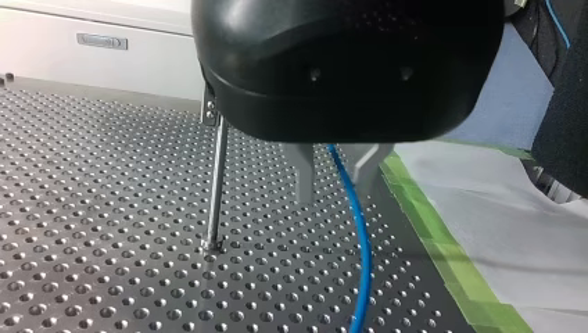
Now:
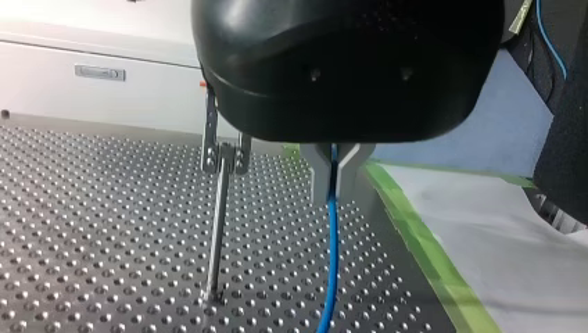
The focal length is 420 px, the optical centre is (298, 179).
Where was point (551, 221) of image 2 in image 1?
[546, 191]
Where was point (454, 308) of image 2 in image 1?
[443, 263]
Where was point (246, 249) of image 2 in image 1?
[245, 206]
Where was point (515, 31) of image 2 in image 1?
[520, 4]
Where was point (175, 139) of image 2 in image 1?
[177, 105]
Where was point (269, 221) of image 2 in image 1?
[268, 182]
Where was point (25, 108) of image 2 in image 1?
[29, 72]
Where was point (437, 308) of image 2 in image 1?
[427, 263]
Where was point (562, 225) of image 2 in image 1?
[557, 195]
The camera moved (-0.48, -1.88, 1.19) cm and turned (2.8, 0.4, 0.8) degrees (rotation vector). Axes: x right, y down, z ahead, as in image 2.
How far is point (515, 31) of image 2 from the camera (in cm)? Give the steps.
In image 1: (520, 4)
Lens distortion: small
Corrected for the turn = (520, 4) rotated by (-2.8, -0.4, -0.8) degrees = (510, 25)
Disparity in y = 25 - 31 = -6 px, too small to triangulate
Depth ≈ 111.0 cm
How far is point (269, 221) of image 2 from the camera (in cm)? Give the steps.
In image 1: (268, 182)
Lens distortion: small
Corrected for the turn = (268, 182) rotated by (-2.8, -0.4, -0.8) degrees = (265, 203)
Disparity in y = 203 - 221 = -18 px
Pixels from centre = 203 - 179 = 24 px
Depth = (focal length × move down - pixels from centre × move ahead) / disparity = (420 × (-1.88) - 24 × 1.19) / (-18) = (-789.6 - 28.56) / (-18) = -818.16 / (-18) = 45.5 cm
